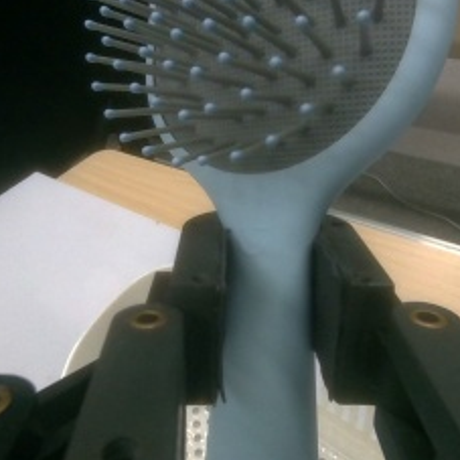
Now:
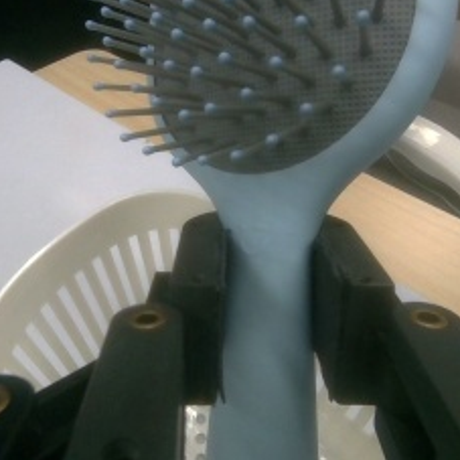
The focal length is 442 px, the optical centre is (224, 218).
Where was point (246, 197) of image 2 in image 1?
moved
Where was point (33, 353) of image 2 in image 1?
hidden
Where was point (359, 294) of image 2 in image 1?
on the gripper
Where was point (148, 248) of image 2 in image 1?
hidden
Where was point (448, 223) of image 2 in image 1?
[413, 250]
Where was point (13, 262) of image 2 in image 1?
[67, 336]
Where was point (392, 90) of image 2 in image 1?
moved
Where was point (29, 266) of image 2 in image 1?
[91, 331]
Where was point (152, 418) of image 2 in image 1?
on the gripper
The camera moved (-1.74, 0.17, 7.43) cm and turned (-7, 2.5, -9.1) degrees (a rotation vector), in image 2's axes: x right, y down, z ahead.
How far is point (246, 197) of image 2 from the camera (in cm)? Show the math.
In image 1: it moved, so can't triangulate
Depth by eye ≈ 9.1 cm
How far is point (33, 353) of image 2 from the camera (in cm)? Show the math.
In image 1: hidden, so can't triangulate
Depth by eye ≈ 14.9 cm
